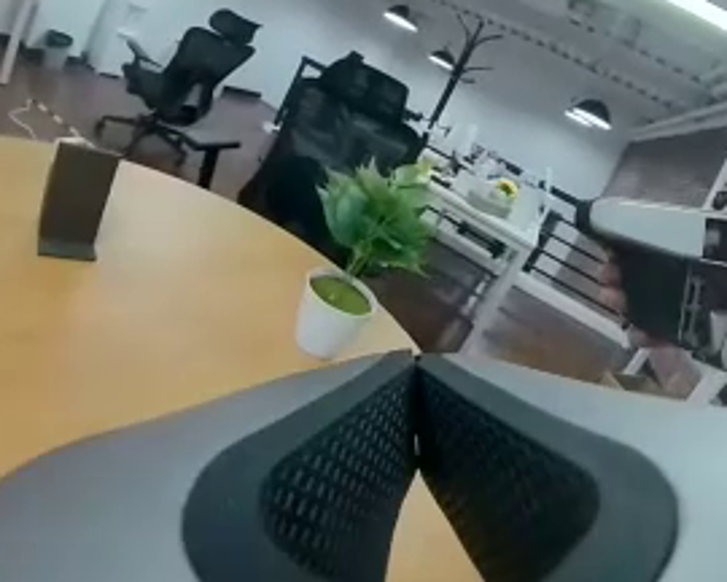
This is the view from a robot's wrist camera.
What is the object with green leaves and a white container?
It is a potted plant.
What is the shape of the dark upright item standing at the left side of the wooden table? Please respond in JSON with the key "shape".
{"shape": "rectangular"}
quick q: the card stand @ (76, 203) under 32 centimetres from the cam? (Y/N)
N
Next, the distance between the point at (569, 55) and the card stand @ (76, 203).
557.5 centimetres
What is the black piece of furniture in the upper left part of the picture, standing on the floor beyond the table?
An office chair
